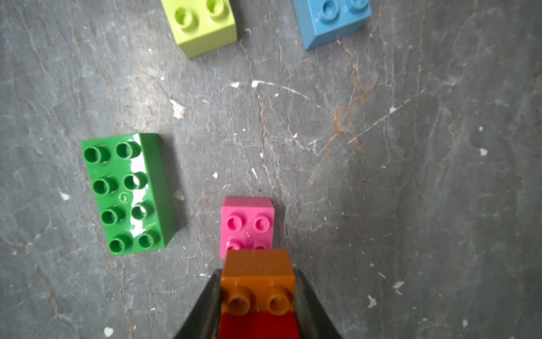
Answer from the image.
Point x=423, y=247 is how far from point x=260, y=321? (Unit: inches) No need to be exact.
Just about 6 in.
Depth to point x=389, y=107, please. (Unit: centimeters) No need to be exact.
Looks like 13 cm.
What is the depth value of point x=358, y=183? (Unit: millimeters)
Looks like 136 mm.
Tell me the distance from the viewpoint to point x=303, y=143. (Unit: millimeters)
I'd say 128 mm.
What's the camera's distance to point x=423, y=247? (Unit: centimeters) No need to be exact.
Roughly 15 cm from the viewpoint.
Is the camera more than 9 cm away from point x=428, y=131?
Yes.
